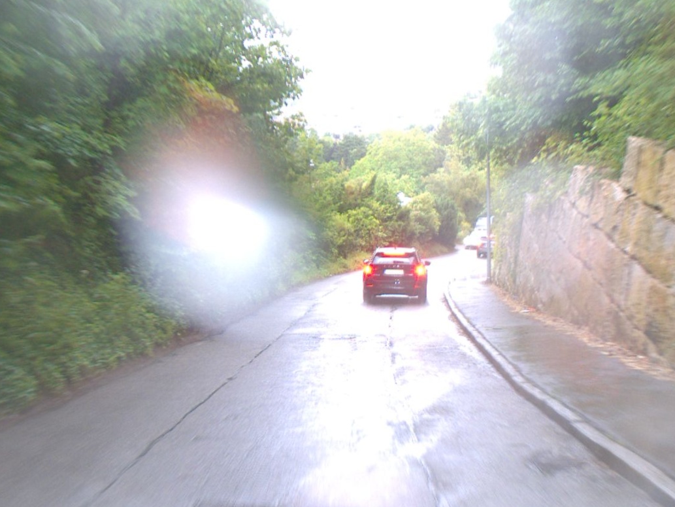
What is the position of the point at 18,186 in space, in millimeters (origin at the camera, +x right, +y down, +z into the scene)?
(-2552, -512, 8525)

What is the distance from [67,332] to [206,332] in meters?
8.00

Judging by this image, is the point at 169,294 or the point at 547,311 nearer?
the point at 169,294

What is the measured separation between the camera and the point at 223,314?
22057 millimetres

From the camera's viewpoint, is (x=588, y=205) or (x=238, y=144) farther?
(x=238, y=144)

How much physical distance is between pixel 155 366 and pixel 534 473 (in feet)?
22.6

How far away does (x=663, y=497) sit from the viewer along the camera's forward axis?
21.5 feet

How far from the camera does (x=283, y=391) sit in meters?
11.5

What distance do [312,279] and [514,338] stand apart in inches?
1064

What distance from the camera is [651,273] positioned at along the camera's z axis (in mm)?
12797

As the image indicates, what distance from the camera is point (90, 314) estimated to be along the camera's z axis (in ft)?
42.5

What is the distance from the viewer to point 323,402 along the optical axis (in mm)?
10787

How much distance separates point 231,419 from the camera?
9.61 m

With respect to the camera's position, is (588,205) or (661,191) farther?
(588,205)

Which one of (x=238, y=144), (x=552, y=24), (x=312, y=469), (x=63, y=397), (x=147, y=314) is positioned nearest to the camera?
(x=312, y=469)

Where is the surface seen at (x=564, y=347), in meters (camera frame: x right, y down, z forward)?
(3.16, 1.23, 14.57)

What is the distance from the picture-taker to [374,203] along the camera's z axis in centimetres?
6174

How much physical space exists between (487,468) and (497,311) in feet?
50.5

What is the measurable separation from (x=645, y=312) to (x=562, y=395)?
3.40 metres

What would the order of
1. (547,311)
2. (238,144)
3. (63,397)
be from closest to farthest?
(63,397) → (547,311) → (238,144)

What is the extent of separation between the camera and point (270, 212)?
91.9 ft

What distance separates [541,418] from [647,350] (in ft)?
11.6

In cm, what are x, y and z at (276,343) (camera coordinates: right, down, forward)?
(-99, 138, 1701)
